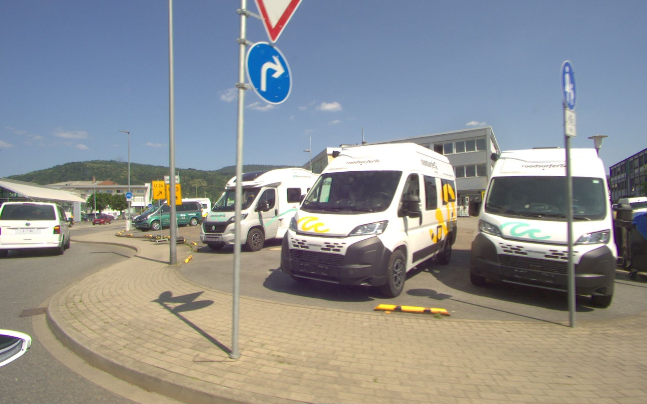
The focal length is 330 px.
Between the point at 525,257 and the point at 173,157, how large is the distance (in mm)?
8138

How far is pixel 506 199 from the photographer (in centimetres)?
862

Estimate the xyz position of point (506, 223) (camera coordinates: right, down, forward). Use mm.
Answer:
(3032, 247, 5481)

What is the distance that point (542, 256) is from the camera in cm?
495

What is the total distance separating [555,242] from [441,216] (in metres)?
2.52

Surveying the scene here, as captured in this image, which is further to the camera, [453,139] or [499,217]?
[453,139]

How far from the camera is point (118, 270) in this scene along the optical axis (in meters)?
8.07

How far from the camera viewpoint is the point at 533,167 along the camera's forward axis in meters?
6.34

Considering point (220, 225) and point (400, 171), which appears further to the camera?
point (220, 225)

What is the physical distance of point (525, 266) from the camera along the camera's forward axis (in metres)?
5.17

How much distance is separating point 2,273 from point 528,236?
11813mm

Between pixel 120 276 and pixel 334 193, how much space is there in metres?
4.99

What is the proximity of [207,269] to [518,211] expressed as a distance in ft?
21.2

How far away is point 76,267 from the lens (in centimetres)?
936

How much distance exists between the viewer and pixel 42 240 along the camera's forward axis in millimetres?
11884

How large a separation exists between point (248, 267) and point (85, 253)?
8997 millimetres

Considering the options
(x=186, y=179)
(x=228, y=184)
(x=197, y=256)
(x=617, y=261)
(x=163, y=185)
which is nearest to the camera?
(x=617, y=261)

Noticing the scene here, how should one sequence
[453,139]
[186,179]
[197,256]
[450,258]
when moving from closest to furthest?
[450,258] < [197,256] < [186,179] < [453,139]

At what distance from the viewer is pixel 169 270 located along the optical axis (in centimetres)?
771

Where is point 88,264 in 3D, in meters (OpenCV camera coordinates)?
(-7.06, 1.61, 9.94)

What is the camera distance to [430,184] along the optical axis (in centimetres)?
719

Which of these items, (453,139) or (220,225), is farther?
(453,139)

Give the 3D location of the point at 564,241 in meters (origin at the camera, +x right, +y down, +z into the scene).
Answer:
(3.60, 0.49, 4.95)
